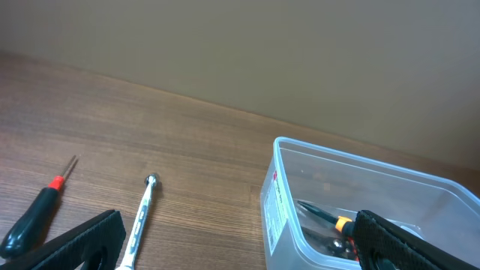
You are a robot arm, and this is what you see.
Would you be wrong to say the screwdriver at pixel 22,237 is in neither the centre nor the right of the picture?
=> No.
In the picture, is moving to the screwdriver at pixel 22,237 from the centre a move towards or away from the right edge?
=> Away from.
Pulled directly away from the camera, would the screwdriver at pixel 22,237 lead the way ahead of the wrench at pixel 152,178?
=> No.
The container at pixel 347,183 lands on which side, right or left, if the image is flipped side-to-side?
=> Left.
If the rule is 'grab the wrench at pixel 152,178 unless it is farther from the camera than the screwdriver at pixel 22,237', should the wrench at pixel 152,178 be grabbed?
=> No.
